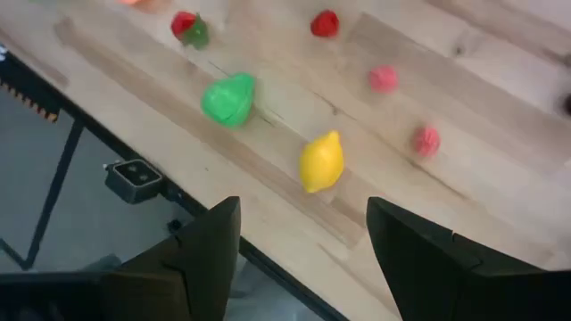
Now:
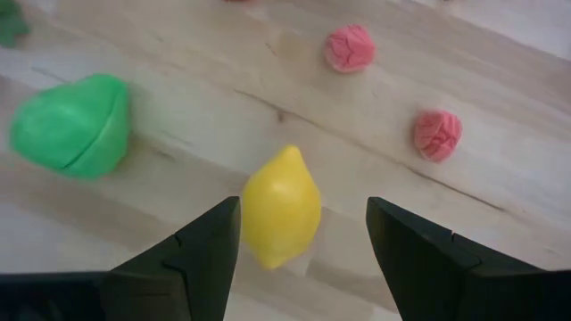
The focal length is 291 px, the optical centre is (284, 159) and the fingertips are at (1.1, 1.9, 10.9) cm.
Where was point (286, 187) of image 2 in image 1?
[326, 153]
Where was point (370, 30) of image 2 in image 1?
[401, 68]
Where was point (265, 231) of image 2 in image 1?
[310, 172]
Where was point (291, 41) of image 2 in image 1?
[350, 67]
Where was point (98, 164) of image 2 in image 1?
[236, 121]
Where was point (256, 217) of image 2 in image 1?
[306, 165]
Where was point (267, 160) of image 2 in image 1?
[318, 137]
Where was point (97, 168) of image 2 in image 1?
[235, 123]
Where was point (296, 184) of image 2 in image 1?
[332, 152]
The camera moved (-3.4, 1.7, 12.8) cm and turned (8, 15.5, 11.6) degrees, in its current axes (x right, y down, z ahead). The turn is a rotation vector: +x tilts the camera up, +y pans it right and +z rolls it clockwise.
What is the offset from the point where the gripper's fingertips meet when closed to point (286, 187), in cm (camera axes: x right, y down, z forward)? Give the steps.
In image 1: (326, 153)
Lens distortion: small
Corrected for the turn = (326, 153) rotated by (-8, -15.5, -11.6) degrees = (249, 193)
Disparity in x = 249 - 286 = -37 px
Pixels from centre = 249 - 284 = -35 px
Depth = (focal length * move right - pixels from centre * move ahead) / disparity = (291 * (-3.4) - (-35) * 12.8) / (-37) = (-989.4 - (-448)) / (-37) = -541.4 / (-37) = 14.6 cm
Right of the camera = (x - centre x) * depth / focal length = (286 - 284) * 14.6 / 291 = 0.1 cm
Down from the camera = (y - centre y) * depth / focal length = (187 - 159) * 14.6 / 291 = 1.4 cm
From the fingertips = (right, down, depth) - fingertips = (0.1, 1.4, 14.6) - (1.1, 1.9, 10.9) = (-1.0, -0.5, 3.7) cm
Between the fingers? no
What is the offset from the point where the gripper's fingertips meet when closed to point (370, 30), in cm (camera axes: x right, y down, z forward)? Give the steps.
In image 1: (401, 68)
Lens distortion: small
Corrected for the turn = (401, 68) rotated by (-8, -15.5, -11.6) degrees = (300, 103)
Disparity in y = 103 - 30 = 73 px
Pixels from centre = 103 - 159 = -56 px
Depth = (focal length * move down - pixels from centre * move ahead) / disparity = (291 * 1.7 - (-56) * 12.8) / 73 = (494.7 - (-716.8)) / 73 = 1211.5 / 73 = 16.6 cm
Right of the camera = (x - centre x) * depth / focal length = (370 - 284) * 16.6 / 291 = 4.9 cm
Down from the camera = (y - centre y) * depth / focal length = (30 - 159) * 16.6 / 291 = -7.4 cm
From the fingertips = (right, down, depth) - fingertips = (4.9, -7.4, 16.6) - (1.1, 1.9, 10.9) = (3.8, -9.3, 5.7) cm
Between the fingers? no
